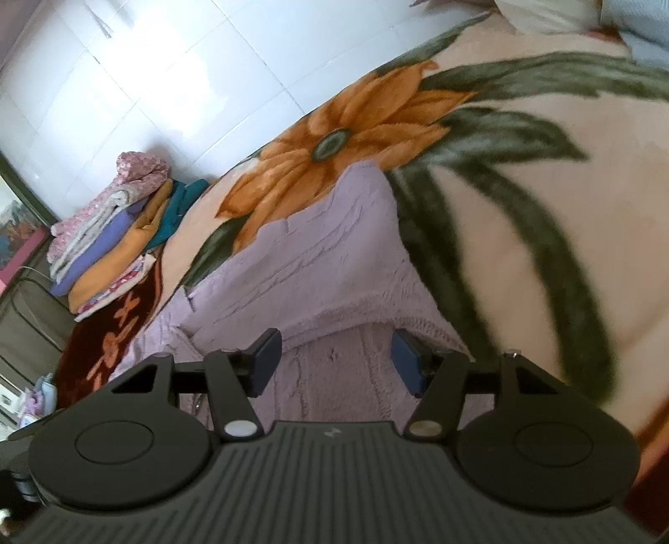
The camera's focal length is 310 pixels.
Query: how much deeper in the frame is the point at (478,197) than the point at (554,412)
Roughly is fine.
Result: approximately 15 cm
Query: how much deeper in the frame is the point at (405,66) than the point at (409,148)
Roughly is fine.
Result: approximately 18 cm
Query: how much deeper in the frame is the point at (194,132) than the point at (451,91)
Roughly is fine.
Result: approximately 33 cm
Query: Is the point at (517,280) less than 30 cm from the camera?
Result: yes
Query: Between the point at (405,66) and the point at (451,91), what's the distance? Roughly is fine.
Result: approximately 16 cm
